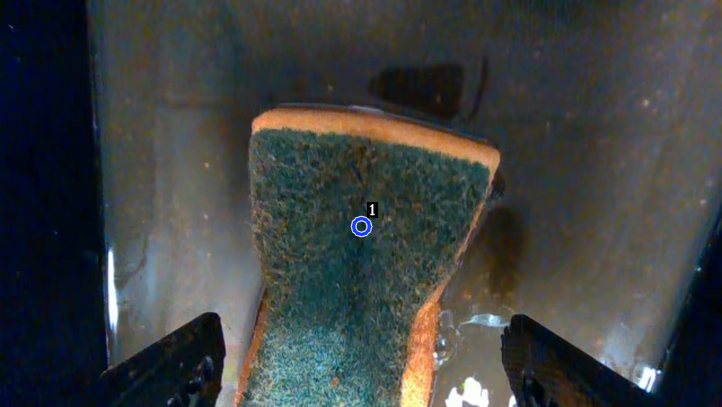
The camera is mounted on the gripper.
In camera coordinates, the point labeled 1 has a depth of 0.077 m.
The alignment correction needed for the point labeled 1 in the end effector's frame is 0.000 m to the right and 0.034 m up.
